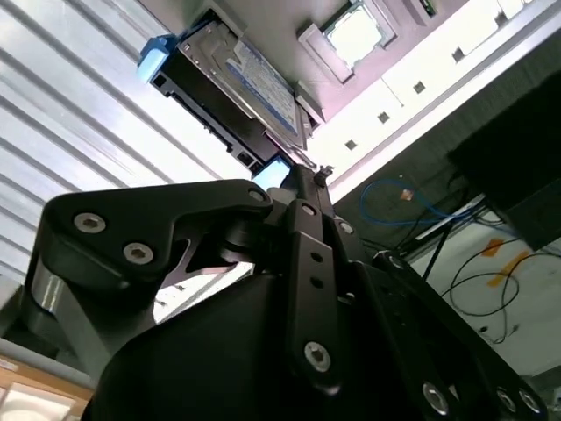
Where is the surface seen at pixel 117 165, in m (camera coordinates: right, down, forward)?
(-0.165, -0.044, 0.352)

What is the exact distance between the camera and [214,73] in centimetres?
16.3

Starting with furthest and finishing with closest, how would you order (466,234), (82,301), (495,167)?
(466,234) → (495,167) → (82,301)

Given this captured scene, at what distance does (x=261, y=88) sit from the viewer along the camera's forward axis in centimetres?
21.3

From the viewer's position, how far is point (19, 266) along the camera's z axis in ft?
1.386

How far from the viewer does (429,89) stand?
1.033 ft

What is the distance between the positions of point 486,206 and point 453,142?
0.266 meters

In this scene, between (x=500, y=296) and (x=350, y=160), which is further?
(x=500, y=296)

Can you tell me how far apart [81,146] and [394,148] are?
311mm

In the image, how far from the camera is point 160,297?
18.13 inches

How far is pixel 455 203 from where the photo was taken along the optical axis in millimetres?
1360

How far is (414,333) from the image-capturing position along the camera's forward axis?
3.17 inches

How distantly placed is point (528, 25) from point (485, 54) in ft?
0.120

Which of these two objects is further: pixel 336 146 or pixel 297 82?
pixel 336 146

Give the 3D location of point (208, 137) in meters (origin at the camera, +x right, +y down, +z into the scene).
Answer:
(-0.069, -0.069, 0.337)

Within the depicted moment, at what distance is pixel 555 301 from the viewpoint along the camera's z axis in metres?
1.517

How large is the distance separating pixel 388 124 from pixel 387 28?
88 millimetres

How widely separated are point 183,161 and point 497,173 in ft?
3.453

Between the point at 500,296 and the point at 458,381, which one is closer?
the point at 458,381

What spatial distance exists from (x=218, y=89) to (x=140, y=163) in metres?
0.221

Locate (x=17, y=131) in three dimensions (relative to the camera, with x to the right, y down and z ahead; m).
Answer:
(-0.250, -0.074, 0.329)

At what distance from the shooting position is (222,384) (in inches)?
2.32

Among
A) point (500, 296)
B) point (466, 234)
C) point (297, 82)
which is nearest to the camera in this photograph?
point (297, 82)
